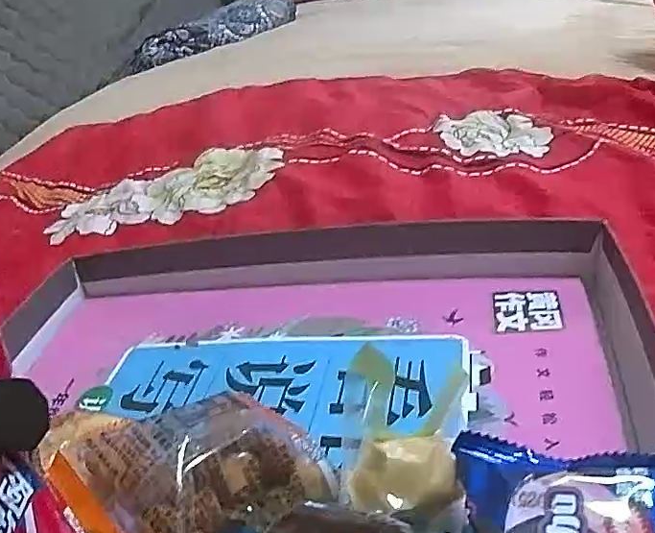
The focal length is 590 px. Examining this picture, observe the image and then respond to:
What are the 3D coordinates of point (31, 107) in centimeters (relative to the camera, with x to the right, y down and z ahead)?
(-52.7, -30.7, 94.1)

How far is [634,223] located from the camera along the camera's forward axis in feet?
1.02

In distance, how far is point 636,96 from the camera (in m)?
0.44

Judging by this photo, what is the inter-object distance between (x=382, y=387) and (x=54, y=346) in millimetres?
191

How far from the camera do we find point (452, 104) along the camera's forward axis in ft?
1.74

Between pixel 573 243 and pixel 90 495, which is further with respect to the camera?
pixel 573 243

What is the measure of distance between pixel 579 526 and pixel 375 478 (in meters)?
0.06

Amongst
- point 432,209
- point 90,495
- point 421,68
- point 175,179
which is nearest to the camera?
point 90,495

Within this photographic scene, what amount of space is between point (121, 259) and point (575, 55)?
0.68 meters

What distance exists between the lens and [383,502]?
15.2cm

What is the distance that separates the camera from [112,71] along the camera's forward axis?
1.18 m

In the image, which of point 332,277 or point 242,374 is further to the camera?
point 332,277

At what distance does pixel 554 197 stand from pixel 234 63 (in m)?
0.75

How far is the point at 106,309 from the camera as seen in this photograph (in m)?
0.33

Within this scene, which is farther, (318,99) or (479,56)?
(479,56)

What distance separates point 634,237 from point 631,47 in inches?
25.94

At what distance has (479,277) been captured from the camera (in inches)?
11.31

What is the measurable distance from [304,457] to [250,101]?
0.52m

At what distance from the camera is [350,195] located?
38.8cm

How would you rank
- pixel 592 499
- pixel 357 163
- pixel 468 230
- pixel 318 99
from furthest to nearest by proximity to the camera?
pixel 318 99 → pixel 357 163 → pixel 468 230 → pixel 592 499

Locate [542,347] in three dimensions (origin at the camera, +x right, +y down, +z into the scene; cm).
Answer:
(9.0, 3.2, 23.4)

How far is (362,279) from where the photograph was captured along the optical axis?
0.30m

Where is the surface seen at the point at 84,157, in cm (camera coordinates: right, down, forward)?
(-26.6, -12.9, 60.7)
